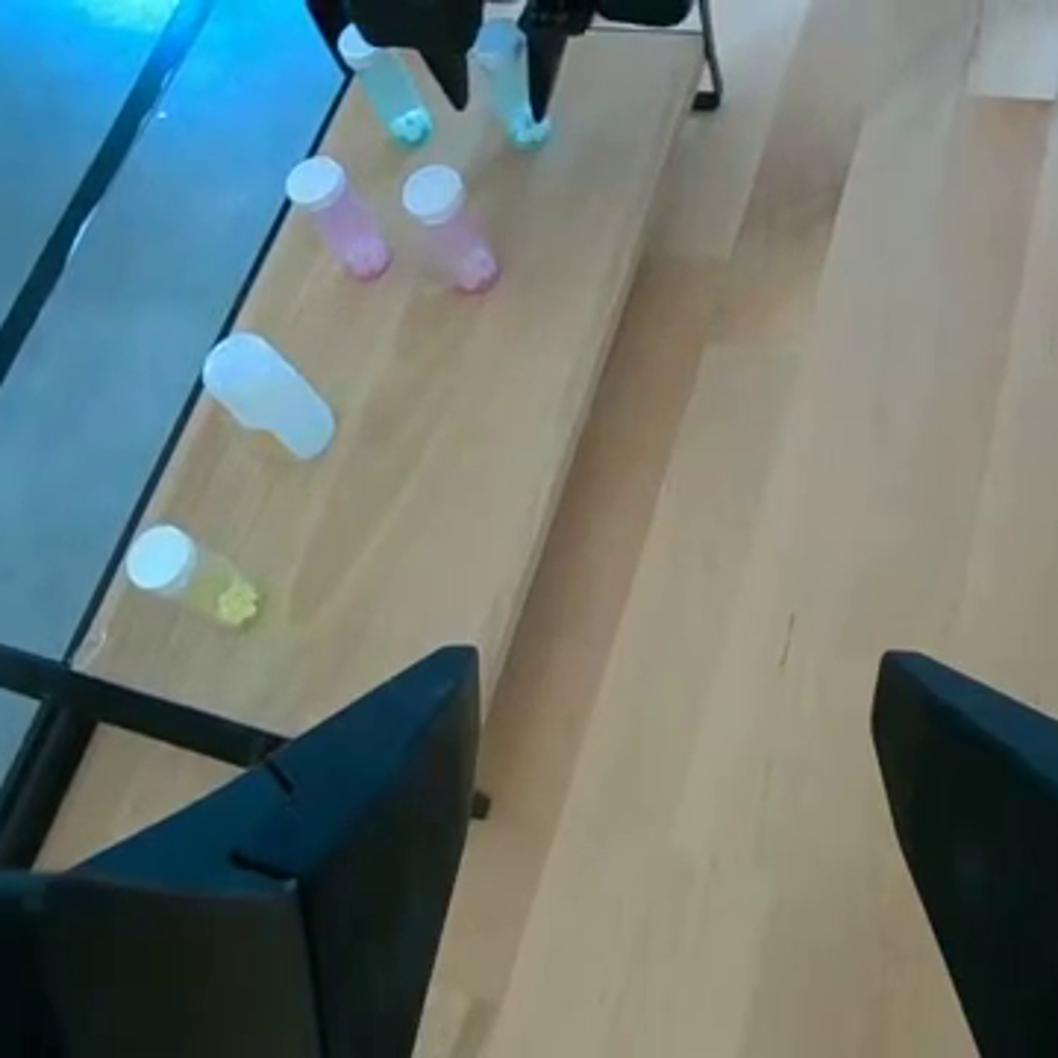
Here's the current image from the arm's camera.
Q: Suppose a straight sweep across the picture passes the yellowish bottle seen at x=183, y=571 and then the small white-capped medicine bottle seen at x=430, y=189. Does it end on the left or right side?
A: right
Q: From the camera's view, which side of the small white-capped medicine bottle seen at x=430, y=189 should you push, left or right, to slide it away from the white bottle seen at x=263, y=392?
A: left
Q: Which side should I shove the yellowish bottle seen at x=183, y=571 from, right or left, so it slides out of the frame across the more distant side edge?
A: left
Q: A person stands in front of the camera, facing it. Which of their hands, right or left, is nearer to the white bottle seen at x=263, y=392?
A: right
